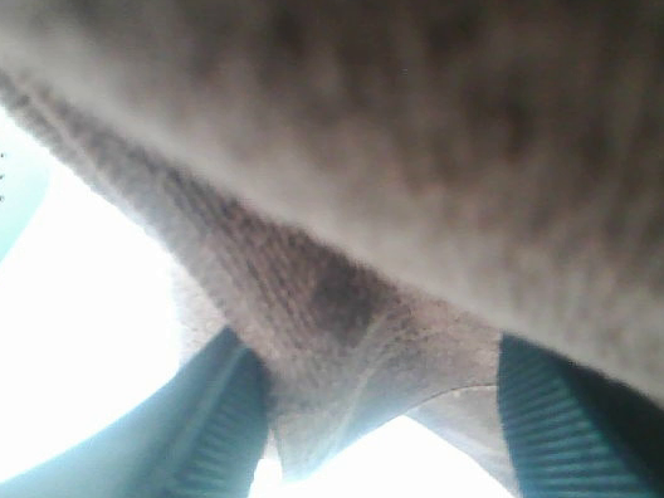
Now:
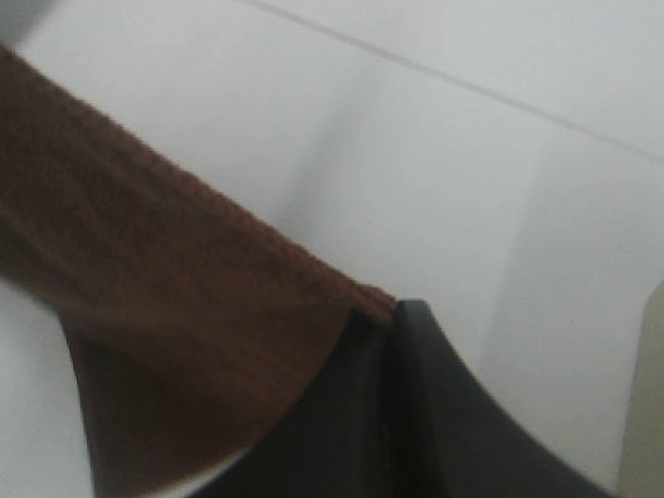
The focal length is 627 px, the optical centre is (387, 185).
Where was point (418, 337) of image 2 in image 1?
on the gripper
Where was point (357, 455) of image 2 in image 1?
on the gripper
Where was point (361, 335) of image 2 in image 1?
on the gripper
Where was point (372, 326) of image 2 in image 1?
on the gripper
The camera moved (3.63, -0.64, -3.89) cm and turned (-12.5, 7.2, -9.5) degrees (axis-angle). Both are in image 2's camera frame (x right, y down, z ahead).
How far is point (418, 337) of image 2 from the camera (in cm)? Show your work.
Same point in image 1: it moves with the camera, so can't triangulate
Estimated depth ≈ 10.1 cm
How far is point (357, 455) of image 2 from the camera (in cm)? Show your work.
Same point in image 1: it moves with the camera, so can't triangulate
Estimated depth ≈ 7.0 cm
